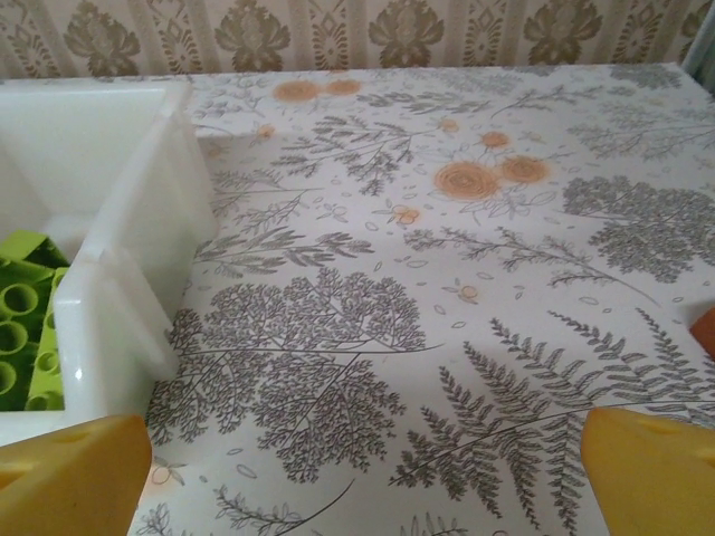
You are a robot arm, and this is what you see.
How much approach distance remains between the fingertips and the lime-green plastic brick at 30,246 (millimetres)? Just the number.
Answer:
115
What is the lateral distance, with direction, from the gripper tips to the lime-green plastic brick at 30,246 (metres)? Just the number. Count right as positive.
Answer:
-0.151
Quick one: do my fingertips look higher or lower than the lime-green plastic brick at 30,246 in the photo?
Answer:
lower
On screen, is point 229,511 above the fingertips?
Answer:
no
